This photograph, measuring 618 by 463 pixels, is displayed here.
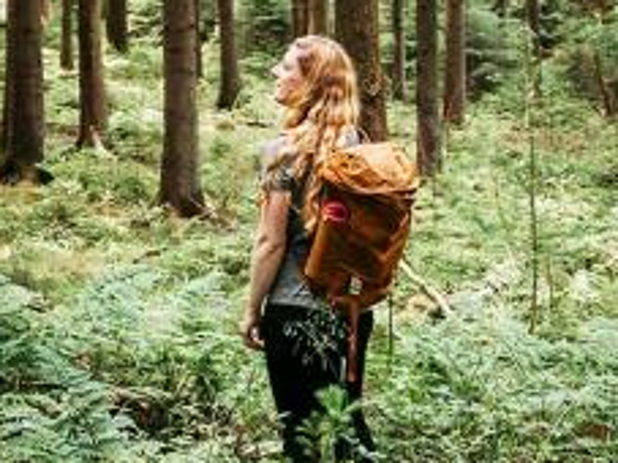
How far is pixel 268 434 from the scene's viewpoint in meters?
6.74

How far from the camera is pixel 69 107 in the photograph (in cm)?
2199

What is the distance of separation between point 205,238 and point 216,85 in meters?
15.5

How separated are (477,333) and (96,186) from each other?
8675 millimetres

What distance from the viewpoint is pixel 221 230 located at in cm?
1417

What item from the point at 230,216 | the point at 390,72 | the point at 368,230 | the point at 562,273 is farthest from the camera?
the point at 390,72

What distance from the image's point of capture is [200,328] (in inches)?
317

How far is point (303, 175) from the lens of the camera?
17.7ft

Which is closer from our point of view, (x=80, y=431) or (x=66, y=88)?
(x=80, y=431)

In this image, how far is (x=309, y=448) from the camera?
524 centimetres

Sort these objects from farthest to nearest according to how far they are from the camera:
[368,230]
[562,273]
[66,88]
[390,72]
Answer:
[390,72] > [66,88] > [562,273] > [368,230]

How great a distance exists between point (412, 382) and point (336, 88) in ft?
6.51

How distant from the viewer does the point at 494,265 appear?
11.6 m

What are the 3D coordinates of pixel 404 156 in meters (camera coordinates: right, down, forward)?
(0.41, -0.33, 5.37)

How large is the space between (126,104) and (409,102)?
30.5 ft

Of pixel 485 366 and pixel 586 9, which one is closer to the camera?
pixel 485 366

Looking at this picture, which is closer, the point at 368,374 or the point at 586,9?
the point at 368,374

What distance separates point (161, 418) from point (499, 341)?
81.1 inches

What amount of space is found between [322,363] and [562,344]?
2558 millimetres

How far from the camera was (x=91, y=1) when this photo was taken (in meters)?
17.4

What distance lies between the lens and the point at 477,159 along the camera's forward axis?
20372 mm

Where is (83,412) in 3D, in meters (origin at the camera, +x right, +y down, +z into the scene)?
(-1.09, 0.87, 5.99)

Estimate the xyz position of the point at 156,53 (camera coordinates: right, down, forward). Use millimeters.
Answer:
(-3619, -4232, 29186)
